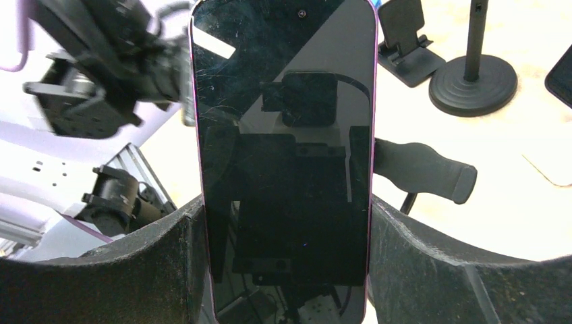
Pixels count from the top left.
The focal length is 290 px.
Give me the range from the camera to the point at column 164, row 135. Reply in plain English.

The range from the camera to the point at column 164, row 135 is 69.6 cm.

need distance the point at column 534, row 24 to the point at column 94, row 146
Reply in plain English.

A straight line from the point at column 534, row 24 to the point at column 94, row 146 would be 88.3 cm long.

Along the viewing direction, how far away is the point at column 217, row 239? Reply in plain English.

In camera coordinates, the point at column 217, row 239 has a depth of 12.4 cm.

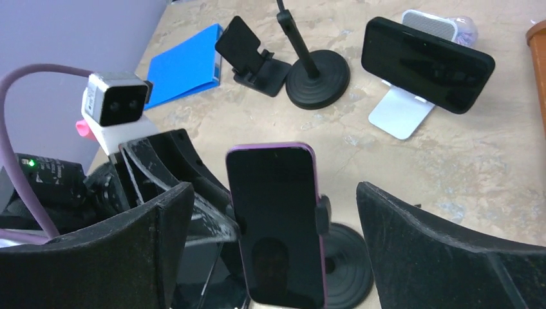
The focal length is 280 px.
Give me the range from the camera to the point at column 309, row 65. Reply in plain English.

The range from the camera to the point at column 309, row 65 is 44.0 cm.

need distance the point at column 404, row 267 to the point at column 402, row 33
Reply in plain English.

A straight line from the point at column 404, row 267 to the point at column 402, row 33 would be 30.4 cm long.

Along the viewing direction, how far away is the point at column 404, row 267? Reply in plain English.

In camera coordinates, the point at column 404, row 267 has a depth of 9.5 cm.

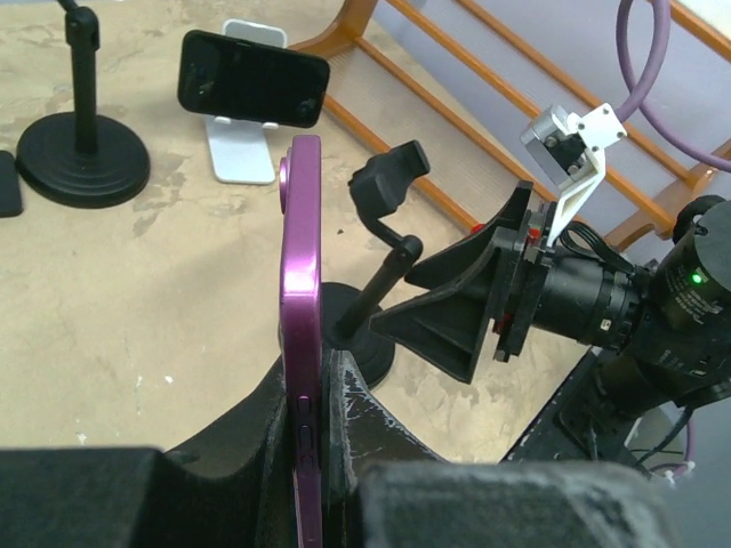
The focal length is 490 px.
Give me the range from the camera to the point at column 268, row 338. Reply in plain English.

The range from the camera to the point at column 268, row 338 is 43.2 cm.

need distance the point at column 268, row 338 to the point at column 504, row 130
Reply in plain English.

A straight line from the point at column 268, row 338 to the point at column 504, row 130 would be 57.3 cm long.

Along the viewing direction, how far away is the point at column 504, row 130? Reply in plain English.

In camera coordinates, the point at column 504, row 130 has a depth of 81.3 cm.

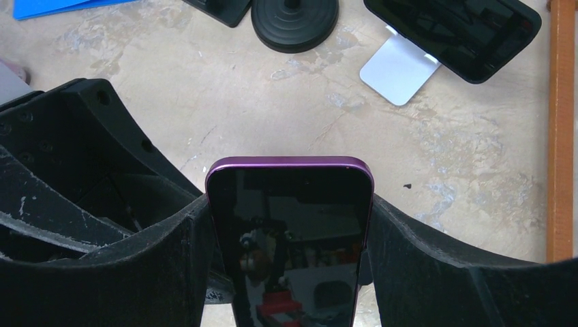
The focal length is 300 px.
Give me the range from the camera to the point at column 329, row 261. Reply in plain English.

The range from the camera to the point at column 329, row 261 is 14.9 cm.

need distance the point at column 117, row 89 to the point at column 329, row 261
Reply in plain English.

A straight line from the point at column 117, row 89 to the point at column 329, row 261 would be 39.9 cm long.

Along the viewing direction, how far away is the point at column 530, row 119? Reply in plain English.

In camera coordinates, the point at column 530, row 119 has a depth of 31.8 cm.

